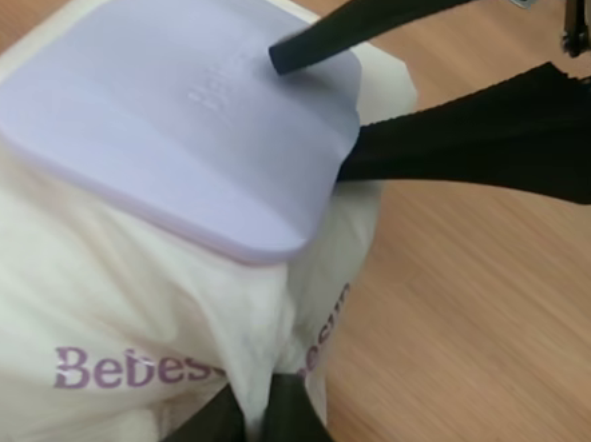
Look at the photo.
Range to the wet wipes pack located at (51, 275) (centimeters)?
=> That's 11.0 cm.
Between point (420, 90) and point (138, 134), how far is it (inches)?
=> About 10.0 in apart.
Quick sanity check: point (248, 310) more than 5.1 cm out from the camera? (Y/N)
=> Y
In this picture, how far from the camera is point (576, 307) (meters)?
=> That's 0.269 m.
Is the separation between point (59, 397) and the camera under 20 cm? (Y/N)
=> Y
